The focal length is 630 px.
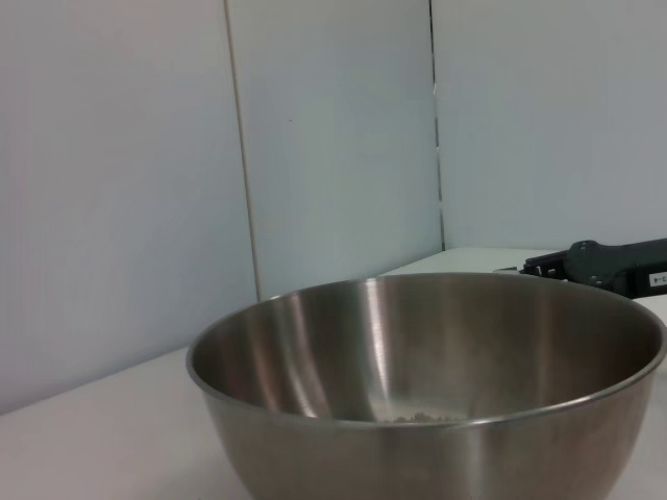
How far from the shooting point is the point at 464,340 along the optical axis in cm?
39.6

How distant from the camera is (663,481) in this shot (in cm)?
32.1

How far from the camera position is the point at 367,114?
2.747ft

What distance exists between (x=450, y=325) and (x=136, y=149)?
334 mm

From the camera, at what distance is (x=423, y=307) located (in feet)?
1.343

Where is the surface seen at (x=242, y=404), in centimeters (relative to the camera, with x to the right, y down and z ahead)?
(-3.1, 5.6, 23.4)

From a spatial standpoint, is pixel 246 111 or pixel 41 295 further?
pixel 246 111

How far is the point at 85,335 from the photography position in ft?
1.799

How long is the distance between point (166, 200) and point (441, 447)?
1.477 feet

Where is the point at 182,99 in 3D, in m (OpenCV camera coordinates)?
(-0.137, -0.147, 0.609)

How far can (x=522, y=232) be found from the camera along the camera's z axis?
927 mm

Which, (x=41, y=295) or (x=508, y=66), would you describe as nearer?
(x=41, y=295)

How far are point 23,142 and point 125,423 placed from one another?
0.760 ft

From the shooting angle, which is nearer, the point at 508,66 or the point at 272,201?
the point at 272,201

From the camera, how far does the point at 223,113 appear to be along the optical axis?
0.648m

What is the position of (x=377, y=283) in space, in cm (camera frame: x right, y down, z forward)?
(3.4, 2.0, 41.4)

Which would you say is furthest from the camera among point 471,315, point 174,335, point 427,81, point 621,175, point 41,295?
point 427,81

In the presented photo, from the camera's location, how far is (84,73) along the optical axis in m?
0.532

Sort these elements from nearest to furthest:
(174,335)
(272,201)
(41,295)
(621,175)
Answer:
(41,295), (174,335), (272,201), (621,175)

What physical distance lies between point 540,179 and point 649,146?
14.4 cm

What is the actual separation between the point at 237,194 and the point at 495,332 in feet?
1.189

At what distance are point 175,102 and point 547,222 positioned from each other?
549 mm

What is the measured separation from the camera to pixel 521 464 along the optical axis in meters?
0.214
